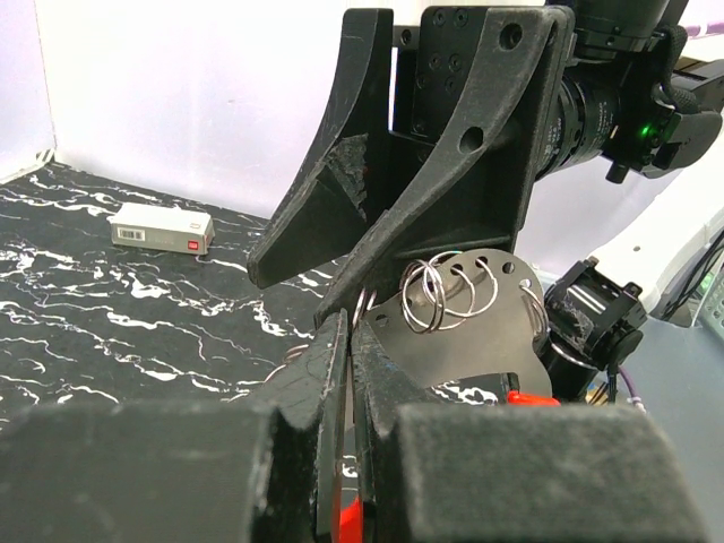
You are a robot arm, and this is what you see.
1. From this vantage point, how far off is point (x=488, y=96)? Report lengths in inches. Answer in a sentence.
From the viewpoint of this photo, point (x=488, y=96) is 5.7 inches away.
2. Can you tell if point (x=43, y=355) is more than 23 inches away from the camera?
No
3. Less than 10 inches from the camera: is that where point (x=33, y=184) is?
No
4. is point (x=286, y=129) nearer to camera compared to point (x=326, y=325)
No
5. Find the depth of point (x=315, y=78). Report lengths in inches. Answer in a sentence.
Along the camera's viewing axis, point (x=315, y=78) is 24.4 inches out.
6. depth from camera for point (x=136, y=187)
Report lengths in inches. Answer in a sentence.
Point (x=136, y=187) has a depth from the camera of 27.2 inches.
